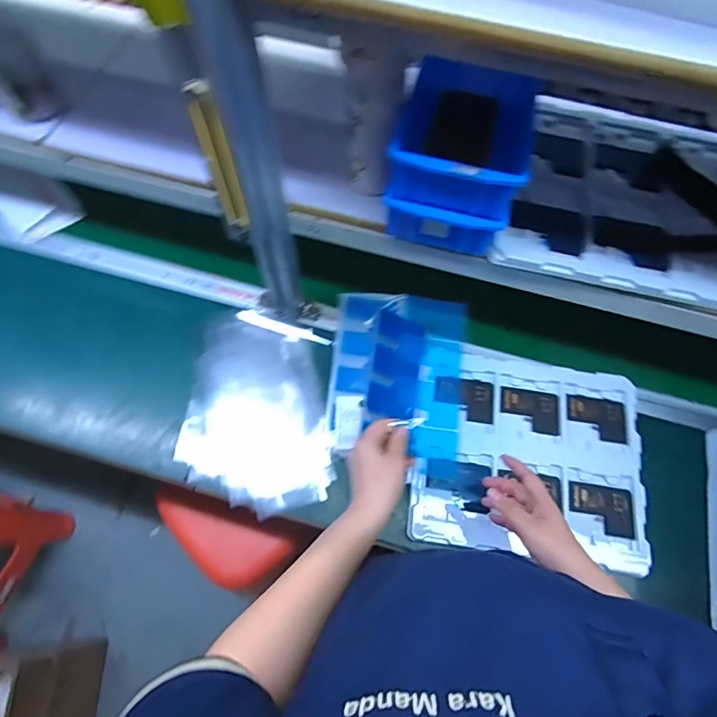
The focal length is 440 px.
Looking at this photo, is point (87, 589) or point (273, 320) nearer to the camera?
point (273, 320)

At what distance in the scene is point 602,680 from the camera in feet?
0.699

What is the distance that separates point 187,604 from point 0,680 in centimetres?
41.6

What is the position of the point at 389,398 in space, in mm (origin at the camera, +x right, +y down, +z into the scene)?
(45, 59, 653)

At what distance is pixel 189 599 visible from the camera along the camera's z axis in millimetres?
1271

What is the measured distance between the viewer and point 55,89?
584mm

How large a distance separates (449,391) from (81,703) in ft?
3.603

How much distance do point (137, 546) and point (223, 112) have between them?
4.160 feet

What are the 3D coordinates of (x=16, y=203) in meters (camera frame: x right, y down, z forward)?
(-0.621, -0.282, 0.807)

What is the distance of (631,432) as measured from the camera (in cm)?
65.2

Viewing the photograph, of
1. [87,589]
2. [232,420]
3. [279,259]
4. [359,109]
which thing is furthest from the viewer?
[87,589]

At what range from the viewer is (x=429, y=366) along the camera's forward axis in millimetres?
688

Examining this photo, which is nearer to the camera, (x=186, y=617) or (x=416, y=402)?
(x=416, y=402)

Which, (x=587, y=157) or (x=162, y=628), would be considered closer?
(x=587, y=157)

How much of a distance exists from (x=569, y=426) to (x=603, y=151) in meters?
0.394

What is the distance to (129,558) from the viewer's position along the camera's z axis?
48.79 inches

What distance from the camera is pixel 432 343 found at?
0.705 meters

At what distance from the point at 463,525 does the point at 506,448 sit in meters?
0.126

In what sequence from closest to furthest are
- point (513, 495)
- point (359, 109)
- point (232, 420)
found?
point (359, 109) < point (513, 495) < point (232, 420)

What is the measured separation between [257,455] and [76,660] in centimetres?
78.1

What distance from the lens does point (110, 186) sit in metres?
0.625

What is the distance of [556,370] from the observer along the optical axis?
0.690m

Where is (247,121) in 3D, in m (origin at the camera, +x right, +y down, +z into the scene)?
(-0.098, -0.210, 0.394)
